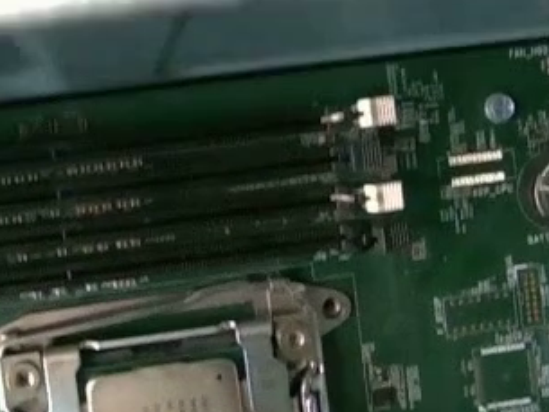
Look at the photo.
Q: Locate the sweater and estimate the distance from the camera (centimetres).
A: I can't find the sweater in this picture.
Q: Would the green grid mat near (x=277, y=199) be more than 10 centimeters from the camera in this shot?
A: I don't see the green grid mat anywhere in the frame.
Q: Where in the image can you see the silver cpu cover?
A: (x=24, y=407)
Q: Depth of pixel (x=72, y=385) from the viewer? [centimetres]
A: I'd say 17.5 centimeters.
Q: How far is pixel (x=71, y=265) from where the picture was taken? [centimetres]
A: It's about 17.7 centimeters away.
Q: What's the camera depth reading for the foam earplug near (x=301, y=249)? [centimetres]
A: I don't see any foam earplug in this image.
